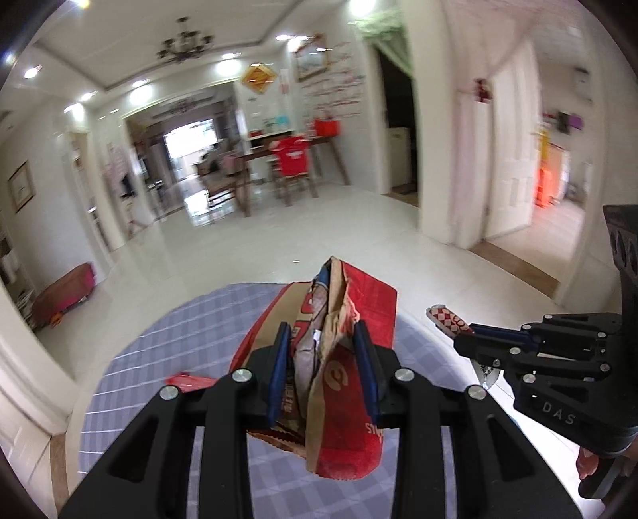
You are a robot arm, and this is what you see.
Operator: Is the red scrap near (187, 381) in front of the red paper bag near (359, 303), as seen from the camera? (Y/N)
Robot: N
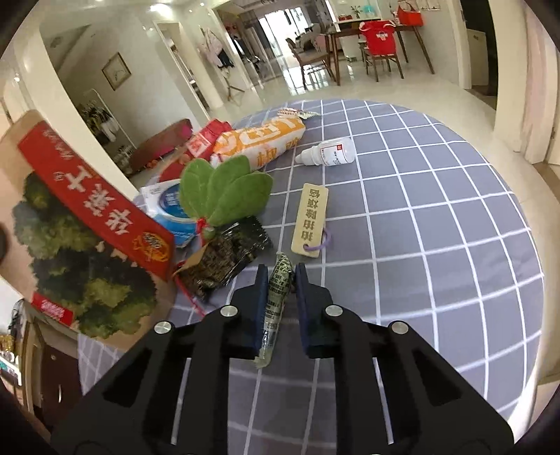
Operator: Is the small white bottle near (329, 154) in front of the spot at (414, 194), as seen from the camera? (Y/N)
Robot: N
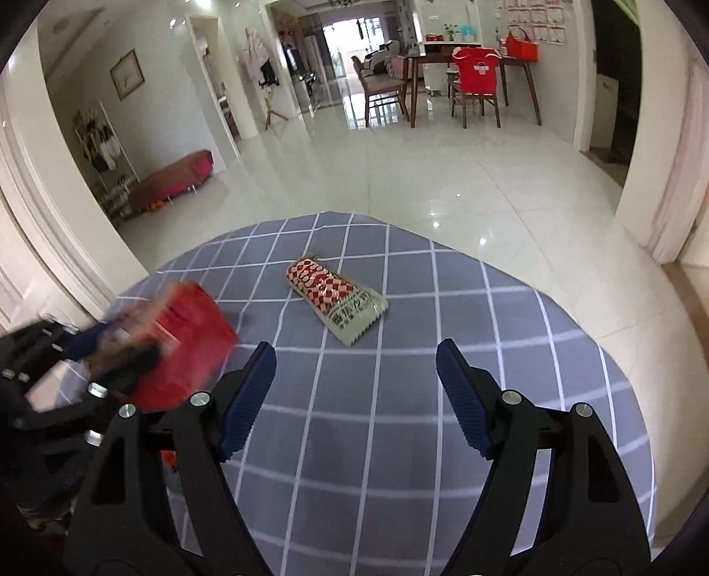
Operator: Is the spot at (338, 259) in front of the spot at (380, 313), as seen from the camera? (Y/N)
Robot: N
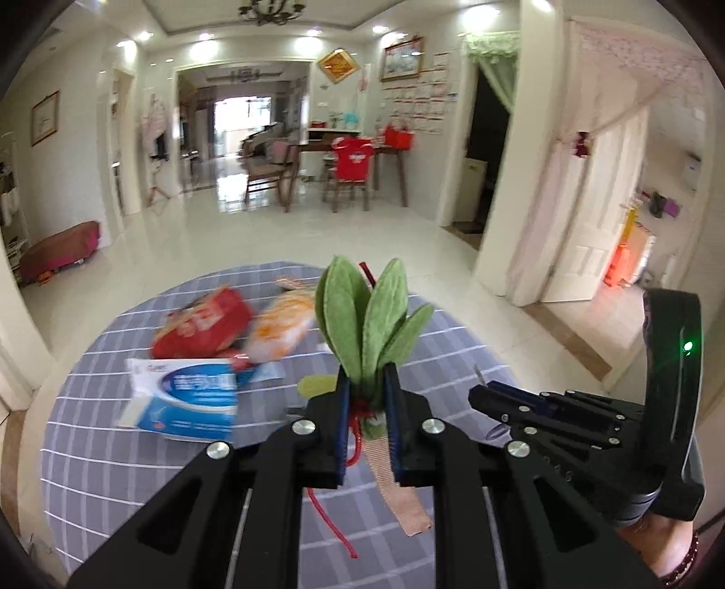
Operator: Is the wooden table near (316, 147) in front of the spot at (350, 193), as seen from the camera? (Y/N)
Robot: Y
